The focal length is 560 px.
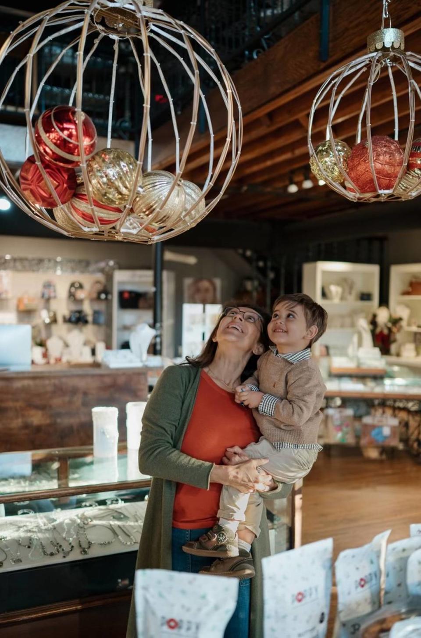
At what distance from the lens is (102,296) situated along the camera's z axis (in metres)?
8.80

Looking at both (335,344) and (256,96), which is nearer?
(256,96)

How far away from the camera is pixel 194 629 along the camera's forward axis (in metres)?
1.10

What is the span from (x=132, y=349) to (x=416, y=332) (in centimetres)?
477

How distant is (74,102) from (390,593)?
680cm

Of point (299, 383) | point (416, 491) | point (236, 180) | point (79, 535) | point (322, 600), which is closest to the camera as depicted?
point (322, 600)

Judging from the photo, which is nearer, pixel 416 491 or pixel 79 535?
pixel 79 535

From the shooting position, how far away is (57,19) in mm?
1432

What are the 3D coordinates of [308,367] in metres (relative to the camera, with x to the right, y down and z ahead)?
(0.33, 0.16, 1.88)

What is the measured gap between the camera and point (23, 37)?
1345 mm

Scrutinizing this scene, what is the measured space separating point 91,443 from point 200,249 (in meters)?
7.11

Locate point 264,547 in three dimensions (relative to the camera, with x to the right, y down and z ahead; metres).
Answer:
(0.18, 0.78, 1.91)

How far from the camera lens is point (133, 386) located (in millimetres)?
3914

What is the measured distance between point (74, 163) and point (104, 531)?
1.78m

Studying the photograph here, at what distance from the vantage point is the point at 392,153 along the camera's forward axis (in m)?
1.67

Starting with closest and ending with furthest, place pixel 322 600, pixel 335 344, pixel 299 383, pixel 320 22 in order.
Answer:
pixel 322 600, pixel 299 383, pixel 320 22, pixel 335 344

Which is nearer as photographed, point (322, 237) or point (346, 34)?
point (346, 34)

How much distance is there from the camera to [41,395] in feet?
12.0

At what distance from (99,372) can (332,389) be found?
3.59 m

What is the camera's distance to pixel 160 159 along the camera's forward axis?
5453mm

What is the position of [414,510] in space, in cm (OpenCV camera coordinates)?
(168, 158, 464)

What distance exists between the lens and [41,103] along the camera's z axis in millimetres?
5875

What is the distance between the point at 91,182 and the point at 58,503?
1.73m
